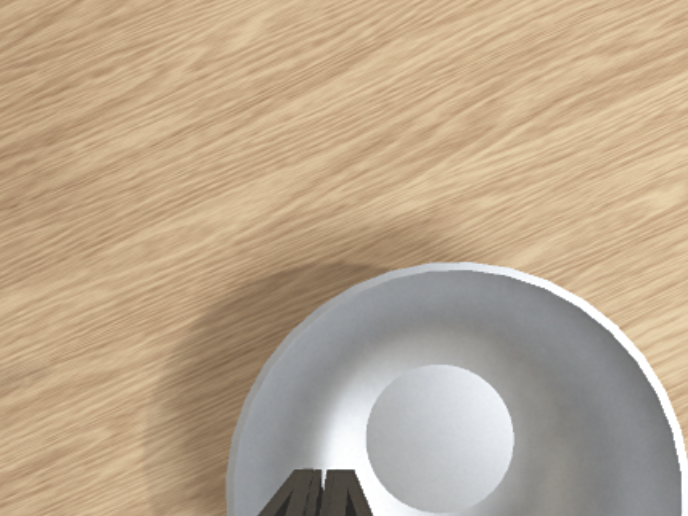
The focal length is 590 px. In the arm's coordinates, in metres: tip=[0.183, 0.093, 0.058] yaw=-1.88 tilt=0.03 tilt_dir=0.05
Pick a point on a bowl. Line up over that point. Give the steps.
Bowl: pixel (483, 458)
Spot straight below the gripper: (350, 342)
Gap right in the image ≈ 0.062 m
Gap up in the image ≈ -0.060 m
Image right, in the arm's axes = (cos(yaw), sin(yaw)) = (cos(-1.88), sin(-1.88)) = (-0.304, -0.953)
Image up, in the arm's axes = (-sin(yaw), cos(yaw)) = (0.953, -0.304)
Move = gap right · image right + gap up · image up = 0.062 · (-0.304, -0.953) + (-0.060) · (0.953, -0.304) = (-0.076, -0.041) m
Target = tip + move = (0.183, 0.093) + (-0.076, -0.041) = (0.107, 0.052) m
Distance to move = √((-0.076)² + (-0.041)²) = 0.086 m
Lined up before moving (within 0.02 m)? 0.086 ≥ 0.02, so no
